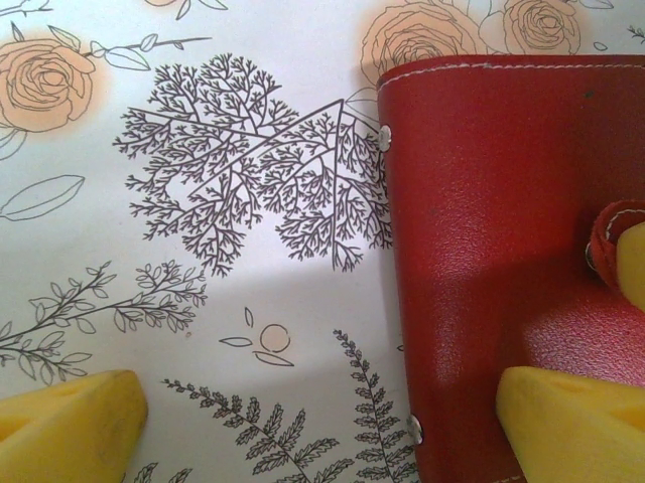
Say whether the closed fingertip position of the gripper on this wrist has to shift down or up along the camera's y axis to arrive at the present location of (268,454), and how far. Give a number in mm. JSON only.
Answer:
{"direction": "down", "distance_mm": 18}

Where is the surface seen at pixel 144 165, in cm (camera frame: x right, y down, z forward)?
(-4.7, -2.0, 10.2)

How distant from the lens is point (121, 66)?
0.105 m

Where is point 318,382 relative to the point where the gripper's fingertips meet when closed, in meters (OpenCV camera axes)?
(-0.004, 0.001, 0.005)

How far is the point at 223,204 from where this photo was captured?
0.336 feet

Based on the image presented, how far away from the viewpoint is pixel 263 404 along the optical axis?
97mm

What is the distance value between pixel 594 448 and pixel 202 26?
0.429 feet

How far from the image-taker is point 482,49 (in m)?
0.119

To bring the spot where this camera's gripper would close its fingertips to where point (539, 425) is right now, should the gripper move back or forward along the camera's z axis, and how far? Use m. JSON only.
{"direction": "back", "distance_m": 0.018}

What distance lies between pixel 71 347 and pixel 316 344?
5.9 centimetres

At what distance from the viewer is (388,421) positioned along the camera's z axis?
10.0cm

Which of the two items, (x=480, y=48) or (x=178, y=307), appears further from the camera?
(x=480, y=48)

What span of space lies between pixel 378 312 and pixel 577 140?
6.6 centimetres

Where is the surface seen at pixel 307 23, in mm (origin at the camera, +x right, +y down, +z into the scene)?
(-5, -63, 113)

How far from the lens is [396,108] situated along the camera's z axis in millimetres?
97

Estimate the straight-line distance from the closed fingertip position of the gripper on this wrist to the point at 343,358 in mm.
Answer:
9

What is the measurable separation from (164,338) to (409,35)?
0.358 ft

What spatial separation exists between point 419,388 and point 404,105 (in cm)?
6.8

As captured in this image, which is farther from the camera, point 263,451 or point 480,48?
point 480,48

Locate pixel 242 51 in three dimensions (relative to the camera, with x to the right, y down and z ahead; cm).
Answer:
(-2.3, -5.3, 10.9)

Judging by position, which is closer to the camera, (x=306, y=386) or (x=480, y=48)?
(x=306, y=386)

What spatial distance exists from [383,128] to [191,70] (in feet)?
0.180

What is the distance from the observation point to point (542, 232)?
0.093 metres

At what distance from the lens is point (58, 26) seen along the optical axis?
10.4 centimetres

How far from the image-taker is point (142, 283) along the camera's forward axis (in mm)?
97
